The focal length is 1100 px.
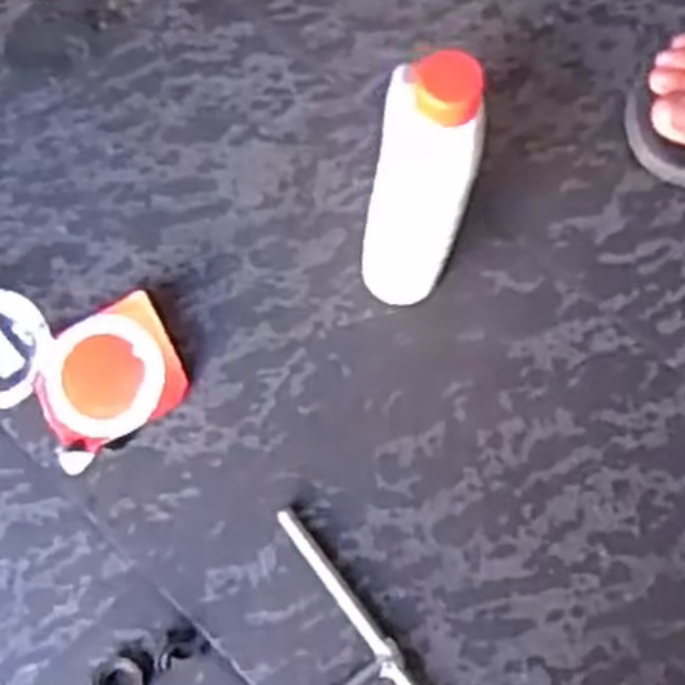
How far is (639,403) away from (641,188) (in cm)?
13.9

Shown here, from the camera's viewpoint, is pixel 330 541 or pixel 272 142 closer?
pixel 330 541

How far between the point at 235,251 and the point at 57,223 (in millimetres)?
111

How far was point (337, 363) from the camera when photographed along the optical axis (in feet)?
2.118

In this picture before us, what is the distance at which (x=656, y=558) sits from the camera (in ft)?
2.009

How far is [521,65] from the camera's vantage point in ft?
2.351

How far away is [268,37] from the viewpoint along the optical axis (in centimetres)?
71.6

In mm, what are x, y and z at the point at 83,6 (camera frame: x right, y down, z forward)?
(-171, -222, 722)

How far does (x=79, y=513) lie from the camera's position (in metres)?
0.606

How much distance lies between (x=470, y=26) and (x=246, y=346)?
0.860 ft

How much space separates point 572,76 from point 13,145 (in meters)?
0.358

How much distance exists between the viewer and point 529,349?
65.1 centimetres

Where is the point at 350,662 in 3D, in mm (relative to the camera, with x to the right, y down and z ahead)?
(4, 170, 585)

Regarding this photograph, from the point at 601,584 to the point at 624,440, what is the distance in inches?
3.30

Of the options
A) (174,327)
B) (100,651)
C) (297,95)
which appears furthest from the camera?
(297,95)

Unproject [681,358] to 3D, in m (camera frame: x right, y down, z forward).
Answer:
(0.196, 0.009, 0.652)

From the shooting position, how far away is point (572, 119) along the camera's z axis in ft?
2.312

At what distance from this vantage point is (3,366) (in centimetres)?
63.1

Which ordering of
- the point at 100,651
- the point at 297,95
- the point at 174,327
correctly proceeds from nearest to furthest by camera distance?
the point at 100,651 → the point at 174,327 → the point at 297,95

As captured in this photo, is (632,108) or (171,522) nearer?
(171,522)

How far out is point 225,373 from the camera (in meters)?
0.638

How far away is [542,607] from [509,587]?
0.067 feet

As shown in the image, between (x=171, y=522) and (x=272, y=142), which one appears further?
(x=272, y=142)
